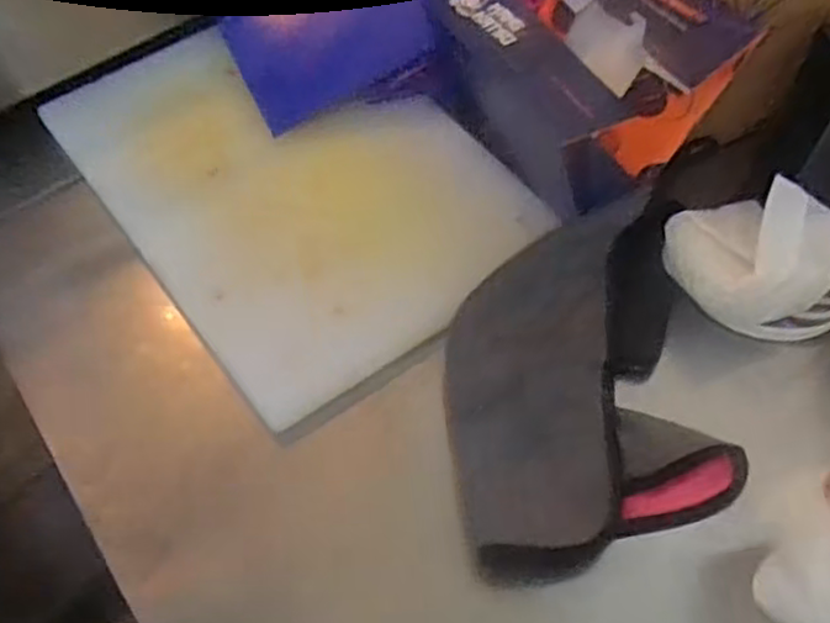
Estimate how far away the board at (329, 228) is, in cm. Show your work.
Edges: (194, 34), (418, 347)
Physical size: about 28.2 cm
Apparent size = sqrt((418 - 194)^2 + (347 - 34)^2) = 385 px
Focal length: about 840 px
Depth = focal length * physical size / apparent size = 840 * 28.2 / 385 = 61.5 cm
